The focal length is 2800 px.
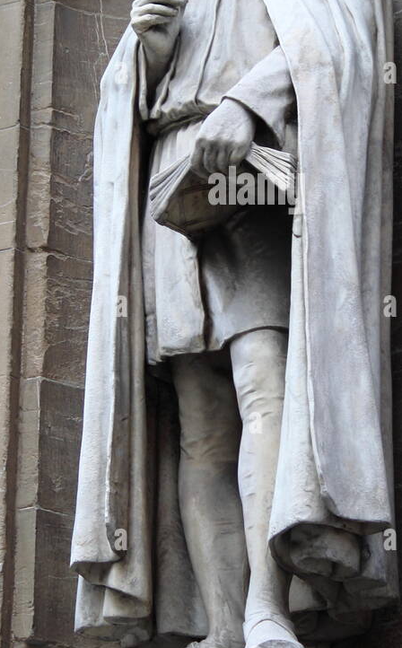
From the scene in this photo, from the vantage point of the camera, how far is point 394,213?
7969mm

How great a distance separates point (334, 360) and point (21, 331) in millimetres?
1321

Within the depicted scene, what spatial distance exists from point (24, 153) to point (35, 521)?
1134 millimetres

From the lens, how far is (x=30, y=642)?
7.91 m

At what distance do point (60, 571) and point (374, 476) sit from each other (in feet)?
4.21

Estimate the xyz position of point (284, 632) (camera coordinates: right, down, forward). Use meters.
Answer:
(0.21, 0.78, 7.07)

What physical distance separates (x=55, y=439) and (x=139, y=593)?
821 millimetres

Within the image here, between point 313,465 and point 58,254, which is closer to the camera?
point 313,465

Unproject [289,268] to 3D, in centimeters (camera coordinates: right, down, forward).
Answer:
(24, -15, 756)

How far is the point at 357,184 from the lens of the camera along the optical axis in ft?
24.5

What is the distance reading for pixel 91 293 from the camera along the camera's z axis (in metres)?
8.06

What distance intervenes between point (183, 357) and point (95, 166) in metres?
0.65

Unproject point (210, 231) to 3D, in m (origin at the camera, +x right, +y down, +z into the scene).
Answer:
(0.03, -0.25, 7.61)

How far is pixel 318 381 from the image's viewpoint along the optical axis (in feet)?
23.4

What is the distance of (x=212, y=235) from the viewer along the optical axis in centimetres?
762

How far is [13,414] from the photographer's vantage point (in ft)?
26.6

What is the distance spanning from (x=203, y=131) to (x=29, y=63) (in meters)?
1.28

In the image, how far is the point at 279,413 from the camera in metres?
7.34

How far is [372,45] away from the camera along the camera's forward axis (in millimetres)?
7702
